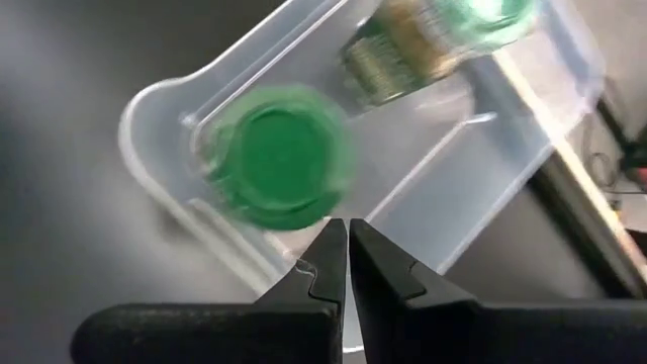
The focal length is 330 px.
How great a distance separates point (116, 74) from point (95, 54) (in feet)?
0.05

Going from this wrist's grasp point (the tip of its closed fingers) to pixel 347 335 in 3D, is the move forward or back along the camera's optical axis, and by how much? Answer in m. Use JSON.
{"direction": "forward", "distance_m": 0.034}

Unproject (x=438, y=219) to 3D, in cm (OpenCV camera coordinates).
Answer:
(8.4, 2.8, 23.9)

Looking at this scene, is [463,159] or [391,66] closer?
[391,66]

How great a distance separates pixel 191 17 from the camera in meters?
0.20

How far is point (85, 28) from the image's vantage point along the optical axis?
182 mm

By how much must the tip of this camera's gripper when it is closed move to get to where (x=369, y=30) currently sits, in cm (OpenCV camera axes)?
(1.2, -8.9, 4.5)

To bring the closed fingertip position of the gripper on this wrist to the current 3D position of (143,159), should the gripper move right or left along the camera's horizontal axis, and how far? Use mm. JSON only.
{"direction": "left", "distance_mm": 74}

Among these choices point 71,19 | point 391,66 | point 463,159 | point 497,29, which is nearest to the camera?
point 497,29

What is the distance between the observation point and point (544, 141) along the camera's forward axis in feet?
0.55

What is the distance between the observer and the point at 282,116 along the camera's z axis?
95 millimetres

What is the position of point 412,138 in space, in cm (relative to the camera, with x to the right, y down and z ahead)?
(6.3, -3.0, 23.0)

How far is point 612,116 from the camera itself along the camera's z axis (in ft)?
4.60

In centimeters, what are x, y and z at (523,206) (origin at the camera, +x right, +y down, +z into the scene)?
(16.0, 2.1, 26.0)

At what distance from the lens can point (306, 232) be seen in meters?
0.21

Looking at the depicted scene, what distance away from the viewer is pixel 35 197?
179 mm

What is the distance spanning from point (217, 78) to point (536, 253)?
0.896 ft

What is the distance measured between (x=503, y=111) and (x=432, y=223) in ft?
0.30

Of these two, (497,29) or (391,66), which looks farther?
(391,66)

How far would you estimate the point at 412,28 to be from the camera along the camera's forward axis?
0.425 feet

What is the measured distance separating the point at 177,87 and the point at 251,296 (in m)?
0.14

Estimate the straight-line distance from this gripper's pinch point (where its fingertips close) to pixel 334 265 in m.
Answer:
0.04

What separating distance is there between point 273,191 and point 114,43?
159 millimetres

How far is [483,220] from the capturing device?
15.1 centimetres

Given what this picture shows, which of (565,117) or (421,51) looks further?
(565,117)

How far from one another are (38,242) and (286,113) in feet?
0.58

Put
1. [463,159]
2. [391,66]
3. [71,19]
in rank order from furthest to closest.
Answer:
[463,159]
[71,19]
[391,66]
